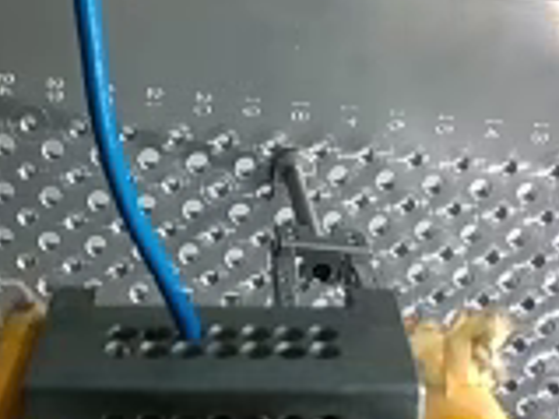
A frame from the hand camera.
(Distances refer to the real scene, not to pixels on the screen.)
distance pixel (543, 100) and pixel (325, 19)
9.6cm
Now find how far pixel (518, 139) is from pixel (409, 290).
7.9cm
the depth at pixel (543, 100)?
44.2cm
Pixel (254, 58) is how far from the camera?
42.8cm
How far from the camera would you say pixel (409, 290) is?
46.5cm
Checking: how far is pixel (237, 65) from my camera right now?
42.9cm
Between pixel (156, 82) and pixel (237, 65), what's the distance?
3.3cm
